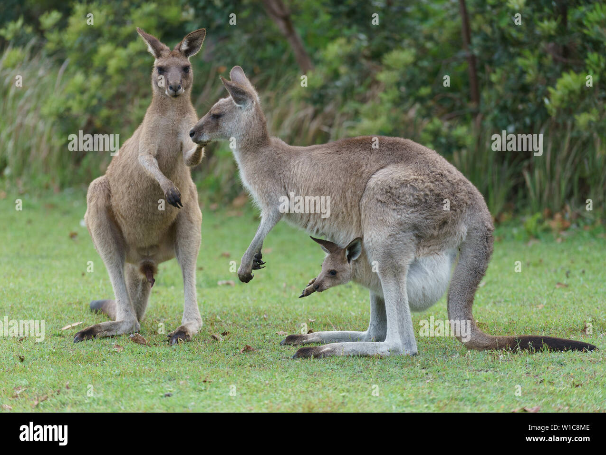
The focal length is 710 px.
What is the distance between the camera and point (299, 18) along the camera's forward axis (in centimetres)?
1165

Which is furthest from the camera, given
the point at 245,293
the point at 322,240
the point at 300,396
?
the point at 245,293

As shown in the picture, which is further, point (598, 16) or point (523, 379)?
point (598, 16)

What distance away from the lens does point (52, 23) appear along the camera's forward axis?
1113 cm

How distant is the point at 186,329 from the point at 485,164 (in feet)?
18.1

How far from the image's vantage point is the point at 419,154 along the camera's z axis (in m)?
4.33

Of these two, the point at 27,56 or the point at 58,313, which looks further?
the point at 27,56

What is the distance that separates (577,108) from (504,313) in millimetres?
3465

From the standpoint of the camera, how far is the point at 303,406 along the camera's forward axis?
3238 millimetres

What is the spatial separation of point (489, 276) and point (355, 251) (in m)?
2.77

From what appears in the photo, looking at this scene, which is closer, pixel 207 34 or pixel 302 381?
pixel 302 381

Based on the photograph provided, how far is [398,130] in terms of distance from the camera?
8755mm

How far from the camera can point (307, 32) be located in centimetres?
1159

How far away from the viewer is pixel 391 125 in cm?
865

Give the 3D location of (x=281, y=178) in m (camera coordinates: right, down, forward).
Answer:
(-0.14, -0.31, 4.54)

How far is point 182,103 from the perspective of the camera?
4.78m

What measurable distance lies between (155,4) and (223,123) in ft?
22.5

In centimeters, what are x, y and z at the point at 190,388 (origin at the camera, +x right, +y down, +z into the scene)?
(-57, 81, 354)

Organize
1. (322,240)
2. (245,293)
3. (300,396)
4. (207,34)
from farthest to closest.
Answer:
(207,34) → (245,293) → (322,240) → (300,396)

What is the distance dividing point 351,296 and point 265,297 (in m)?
0.77

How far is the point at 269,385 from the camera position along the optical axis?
11.8ft

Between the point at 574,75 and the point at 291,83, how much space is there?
4.81 metres

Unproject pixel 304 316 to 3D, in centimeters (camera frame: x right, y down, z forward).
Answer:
(1, 68, 538)
